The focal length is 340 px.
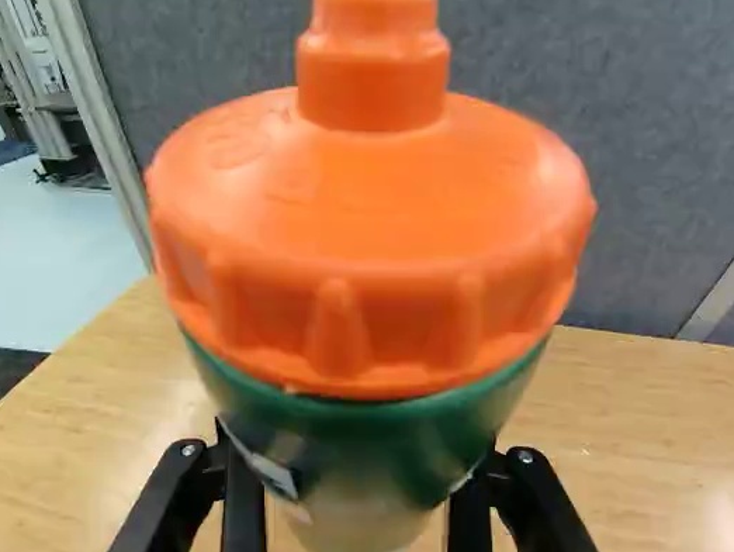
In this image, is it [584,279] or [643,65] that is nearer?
[643,65]

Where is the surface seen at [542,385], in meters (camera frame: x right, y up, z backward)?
(0.212, -0.133, -0.404)

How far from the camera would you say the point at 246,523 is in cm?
9.0

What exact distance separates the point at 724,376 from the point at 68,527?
0.745 metres

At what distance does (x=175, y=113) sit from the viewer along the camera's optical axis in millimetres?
438

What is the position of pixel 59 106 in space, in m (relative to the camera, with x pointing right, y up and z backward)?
(-2.098, 1.157, -2.254)

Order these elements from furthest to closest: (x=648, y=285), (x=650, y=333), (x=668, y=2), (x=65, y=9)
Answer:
(x=650, y=333)
(x=648, y=285)
(x=65, y=9)
(x=668, y=2)

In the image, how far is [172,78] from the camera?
415 millimetres

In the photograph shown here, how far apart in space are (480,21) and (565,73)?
102 mm

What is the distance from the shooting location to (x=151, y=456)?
0.310m

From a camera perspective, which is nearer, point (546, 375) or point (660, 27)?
point (660, 27)

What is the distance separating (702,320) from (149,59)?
80.9cm

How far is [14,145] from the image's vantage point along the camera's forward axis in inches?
128.06

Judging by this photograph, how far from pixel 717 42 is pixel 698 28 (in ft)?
0.080

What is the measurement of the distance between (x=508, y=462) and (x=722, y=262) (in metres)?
0.521

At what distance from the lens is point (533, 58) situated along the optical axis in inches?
14.08

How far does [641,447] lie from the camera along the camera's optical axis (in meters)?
0.343

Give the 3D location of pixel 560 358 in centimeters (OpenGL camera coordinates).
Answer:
(25.5, -10.9, -44.3)

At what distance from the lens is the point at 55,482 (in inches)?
11.19

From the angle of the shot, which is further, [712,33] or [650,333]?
[650,333]

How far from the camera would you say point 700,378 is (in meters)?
0.424

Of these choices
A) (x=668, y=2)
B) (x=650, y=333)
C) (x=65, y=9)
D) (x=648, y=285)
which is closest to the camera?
(x=668, y=2)

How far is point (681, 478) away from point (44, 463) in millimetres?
626
